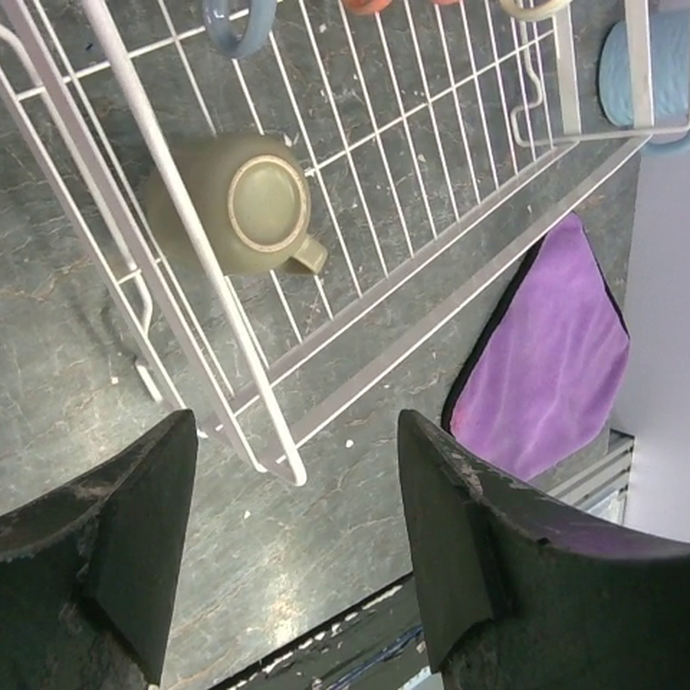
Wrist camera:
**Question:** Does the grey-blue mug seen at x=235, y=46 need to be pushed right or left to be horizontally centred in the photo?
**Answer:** right

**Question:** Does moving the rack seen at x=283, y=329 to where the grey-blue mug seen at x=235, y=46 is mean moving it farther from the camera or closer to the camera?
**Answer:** closer

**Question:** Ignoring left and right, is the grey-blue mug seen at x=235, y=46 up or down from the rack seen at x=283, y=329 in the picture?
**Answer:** up

